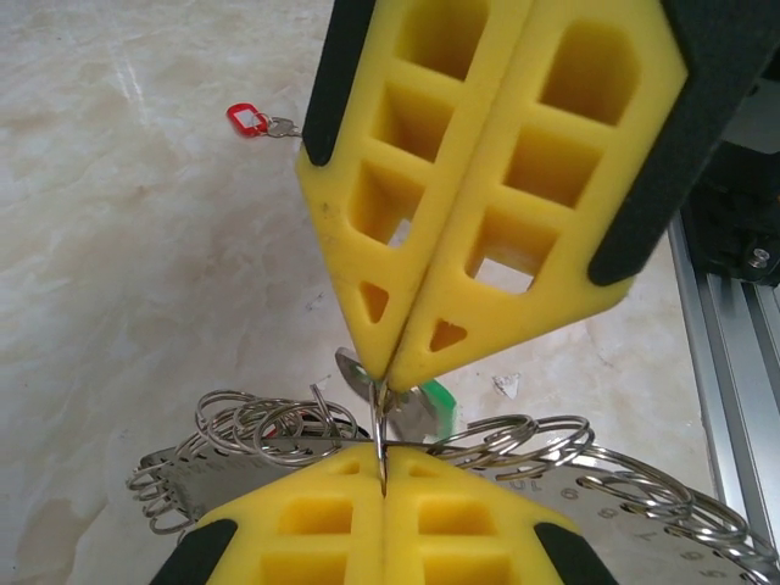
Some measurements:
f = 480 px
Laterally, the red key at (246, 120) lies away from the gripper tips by 111 mm to the left.
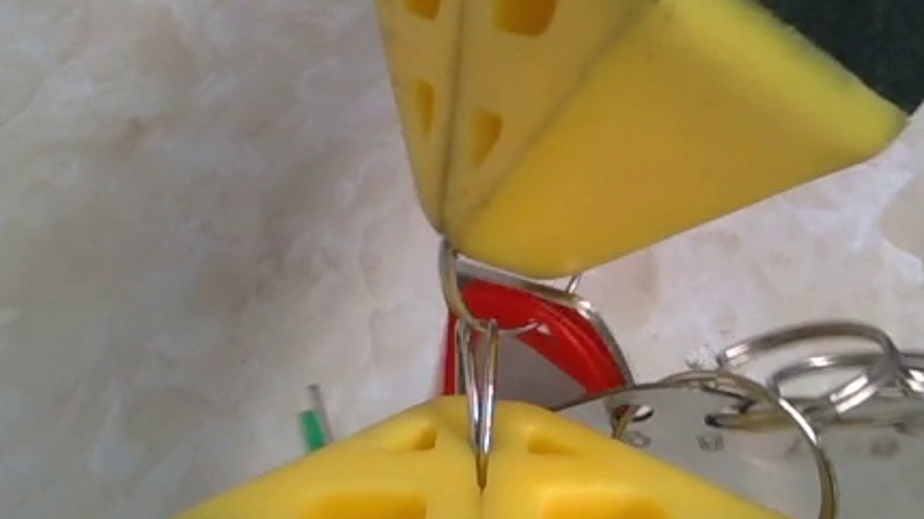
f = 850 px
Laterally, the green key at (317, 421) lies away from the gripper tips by 48 mm to the left.
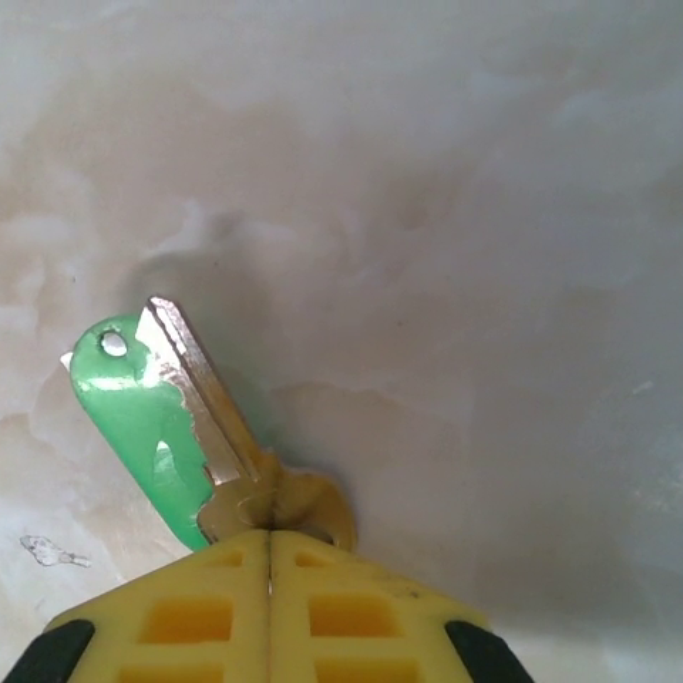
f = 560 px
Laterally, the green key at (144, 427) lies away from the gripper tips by 20 mm to the left.
